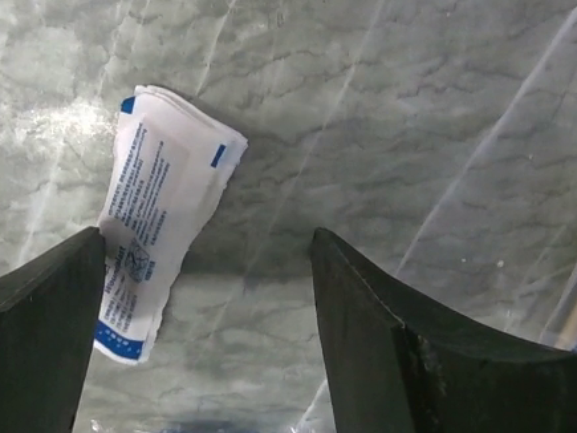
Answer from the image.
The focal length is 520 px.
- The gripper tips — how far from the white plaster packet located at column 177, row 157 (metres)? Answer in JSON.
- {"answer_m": 0.027}
